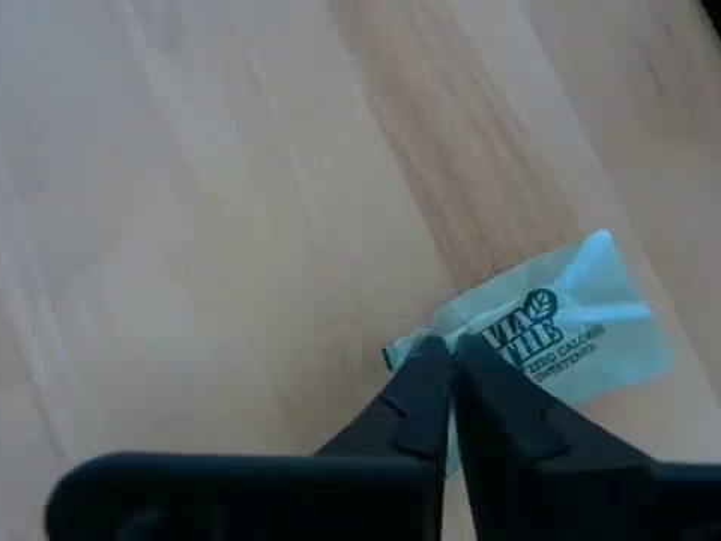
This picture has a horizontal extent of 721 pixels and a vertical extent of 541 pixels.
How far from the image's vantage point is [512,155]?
0.337 feet

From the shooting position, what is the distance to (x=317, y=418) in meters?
0.100

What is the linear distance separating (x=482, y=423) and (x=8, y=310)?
90 mm

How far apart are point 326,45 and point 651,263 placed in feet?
0.275

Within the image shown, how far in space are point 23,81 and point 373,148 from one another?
71mm

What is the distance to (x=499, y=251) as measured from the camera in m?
0.101

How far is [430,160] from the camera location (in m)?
0.102

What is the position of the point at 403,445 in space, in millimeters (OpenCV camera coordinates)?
(5, 22, 60)

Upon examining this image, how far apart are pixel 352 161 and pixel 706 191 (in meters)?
0.078

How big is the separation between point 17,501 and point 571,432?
99mm

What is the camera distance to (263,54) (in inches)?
4.08

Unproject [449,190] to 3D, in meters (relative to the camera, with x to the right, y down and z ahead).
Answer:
(0.019, -0.017, 0.102)

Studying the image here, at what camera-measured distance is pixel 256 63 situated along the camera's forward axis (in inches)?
4.07

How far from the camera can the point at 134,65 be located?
10.3 centimetres

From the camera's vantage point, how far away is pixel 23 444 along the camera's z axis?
0.094 meters

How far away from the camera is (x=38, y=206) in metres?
0.098

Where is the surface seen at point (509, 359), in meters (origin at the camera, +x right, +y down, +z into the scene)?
(0.031, 0.019, 0.100)
